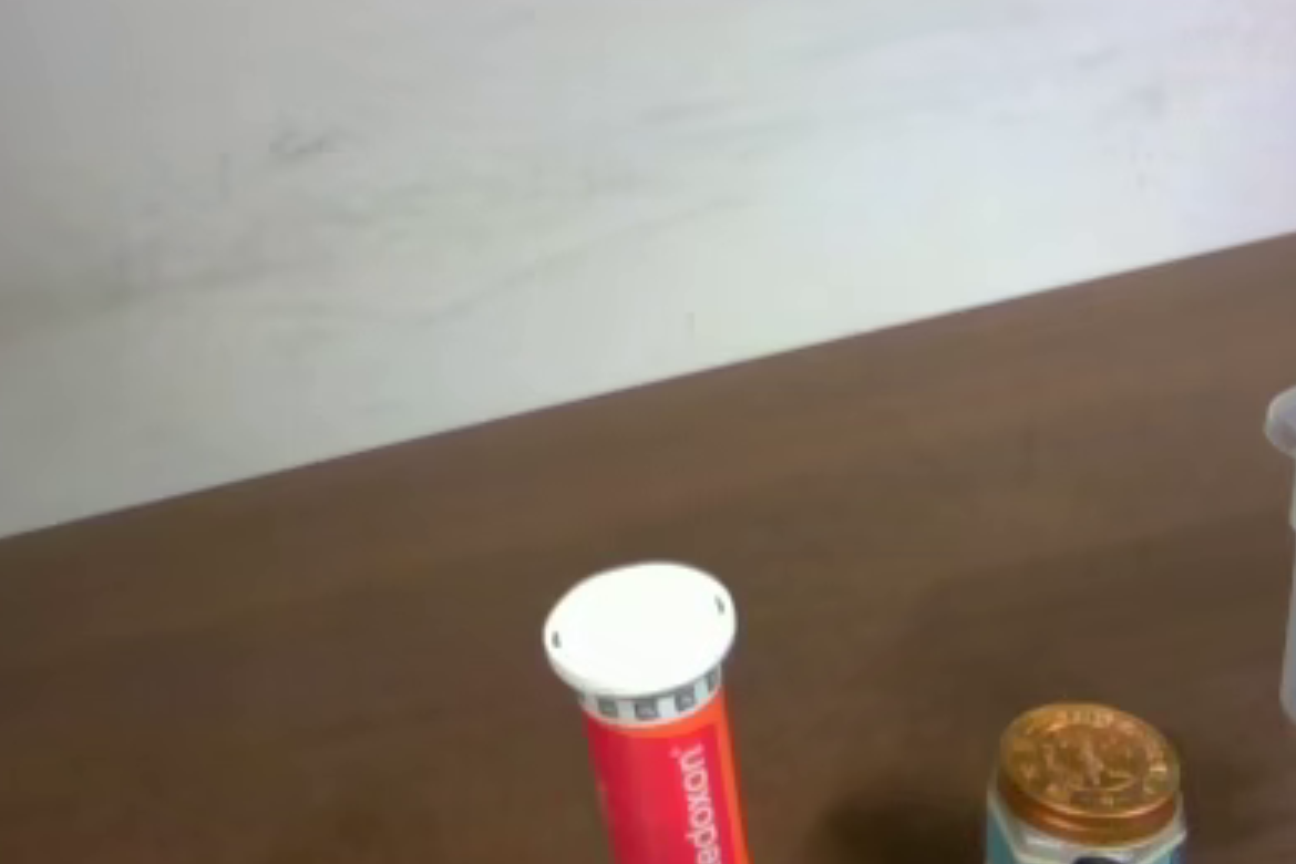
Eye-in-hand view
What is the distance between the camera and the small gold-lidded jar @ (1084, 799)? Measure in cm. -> Approximately 24.0 cm.
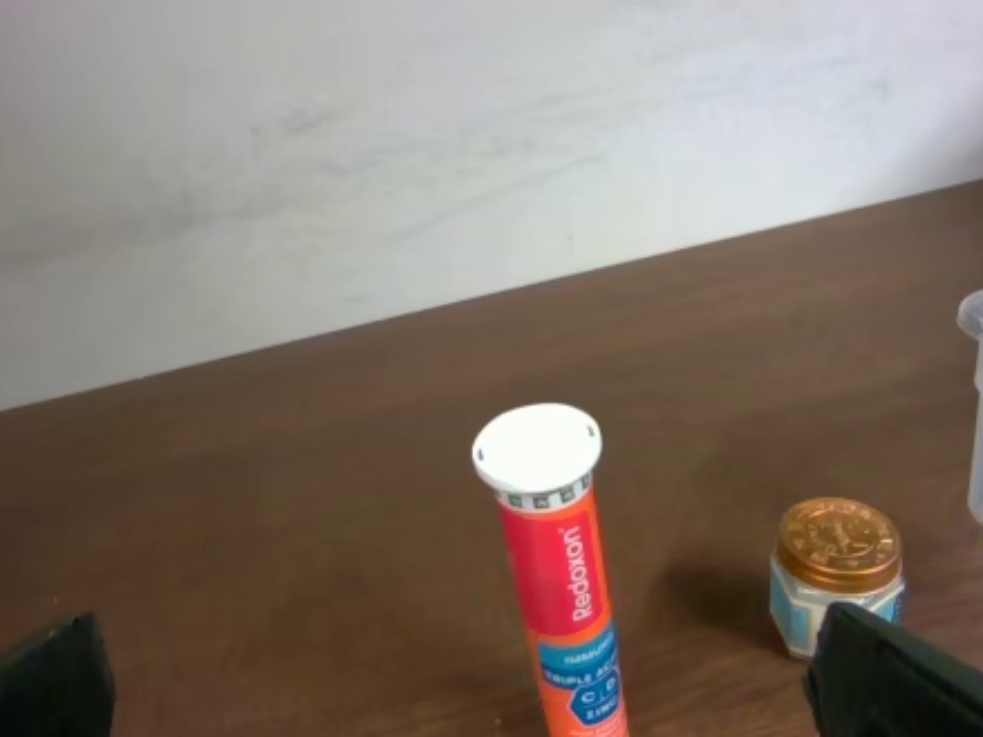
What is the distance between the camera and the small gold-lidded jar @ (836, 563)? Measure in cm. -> Approximately 24.0 cm.
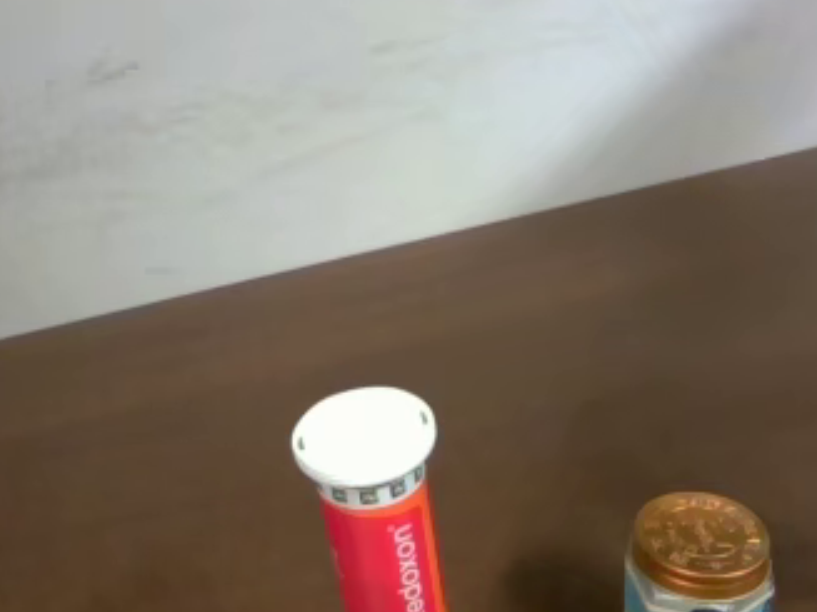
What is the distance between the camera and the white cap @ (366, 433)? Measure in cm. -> Approximately 18.1 cm.
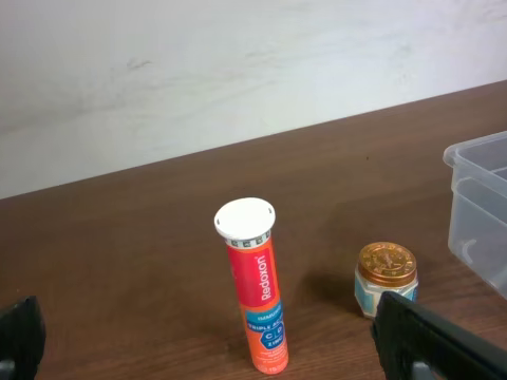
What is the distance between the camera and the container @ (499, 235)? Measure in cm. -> Approximately 25.4 cm.
